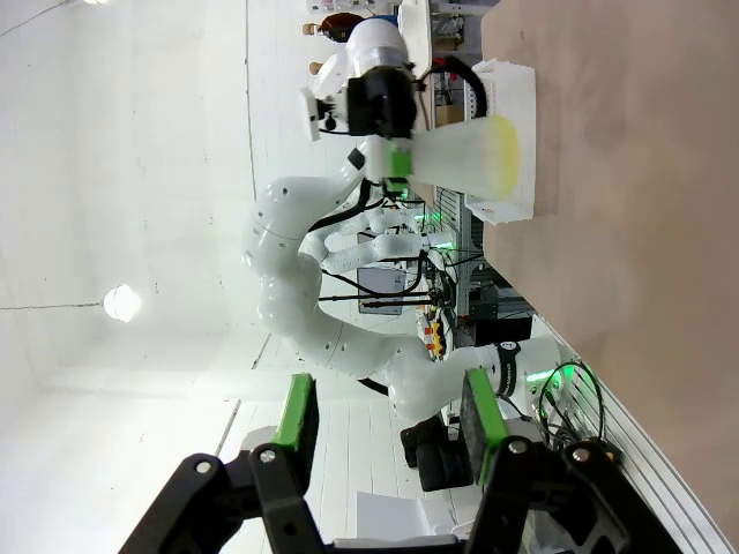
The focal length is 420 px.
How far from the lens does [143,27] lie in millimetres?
3371

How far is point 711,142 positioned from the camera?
0.26 meters

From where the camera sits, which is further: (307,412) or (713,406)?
(713,406)

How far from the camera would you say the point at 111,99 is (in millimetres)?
3616

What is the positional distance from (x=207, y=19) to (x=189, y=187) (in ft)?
5.96

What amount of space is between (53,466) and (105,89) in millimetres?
3813

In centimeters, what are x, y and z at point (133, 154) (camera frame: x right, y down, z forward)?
(-260.9, -140.1, 388.1)

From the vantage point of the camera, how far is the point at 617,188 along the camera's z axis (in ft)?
1.42

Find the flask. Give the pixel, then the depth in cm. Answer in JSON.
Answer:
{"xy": [462, 157], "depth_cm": 45.4}

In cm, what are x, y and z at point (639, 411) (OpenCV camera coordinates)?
(30.5, 14.7, 39.6)

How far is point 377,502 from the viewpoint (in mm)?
1603

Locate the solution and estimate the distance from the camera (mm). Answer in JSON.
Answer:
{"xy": [506, 157], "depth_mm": 446}

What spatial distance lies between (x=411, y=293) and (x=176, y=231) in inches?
120.69

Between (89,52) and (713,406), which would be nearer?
(713,406)

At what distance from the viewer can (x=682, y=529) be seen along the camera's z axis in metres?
0.41

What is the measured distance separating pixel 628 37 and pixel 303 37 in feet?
13.17

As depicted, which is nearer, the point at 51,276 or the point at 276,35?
the point at 276,35

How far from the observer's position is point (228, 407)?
137.37 inches

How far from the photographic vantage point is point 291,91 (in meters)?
3.79
